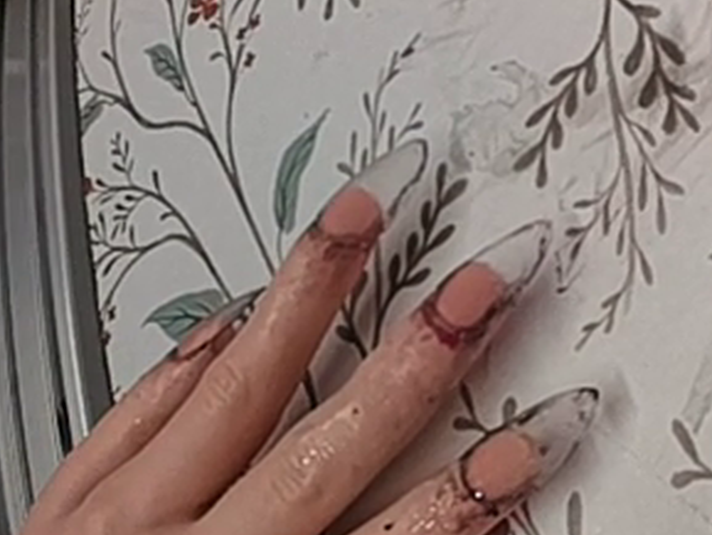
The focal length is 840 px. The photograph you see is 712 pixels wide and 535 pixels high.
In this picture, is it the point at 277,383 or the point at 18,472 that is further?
the point at 18,472

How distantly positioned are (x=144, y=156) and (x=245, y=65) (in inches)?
1.75

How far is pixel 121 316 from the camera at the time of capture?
0.227 meters

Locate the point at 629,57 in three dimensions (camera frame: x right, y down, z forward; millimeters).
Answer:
(47, -38, 140)

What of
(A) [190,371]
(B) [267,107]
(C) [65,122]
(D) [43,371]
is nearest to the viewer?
(A) [190,371]

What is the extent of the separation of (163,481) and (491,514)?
0.067 m

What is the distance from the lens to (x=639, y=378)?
127 mm

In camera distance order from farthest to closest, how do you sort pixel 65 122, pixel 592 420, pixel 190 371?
pixel 65 122 > pixel 190 371 > pixel 592 420

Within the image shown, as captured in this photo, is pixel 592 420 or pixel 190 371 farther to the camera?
pixel 190 371

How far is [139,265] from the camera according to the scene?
226 mm

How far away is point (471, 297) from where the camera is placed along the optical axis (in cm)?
13.5

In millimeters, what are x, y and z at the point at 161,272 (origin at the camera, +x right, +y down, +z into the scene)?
(-51, 1, 218)

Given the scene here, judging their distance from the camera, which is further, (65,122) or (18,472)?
(65,122)

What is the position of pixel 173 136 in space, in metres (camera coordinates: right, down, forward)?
(-0.051, -0.036, 0.228)

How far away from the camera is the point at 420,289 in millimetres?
160

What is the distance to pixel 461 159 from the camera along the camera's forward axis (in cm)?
16.0

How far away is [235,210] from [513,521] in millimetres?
103

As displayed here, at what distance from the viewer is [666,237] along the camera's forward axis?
0.422 ft

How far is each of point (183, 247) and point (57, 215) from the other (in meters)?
0.074

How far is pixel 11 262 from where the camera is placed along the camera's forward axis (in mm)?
285

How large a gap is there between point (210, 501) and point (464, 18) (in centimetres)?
10.9

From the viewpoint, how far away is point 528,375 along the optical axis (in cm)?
14.1

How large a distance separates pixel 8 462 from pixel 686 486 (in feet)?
0.723
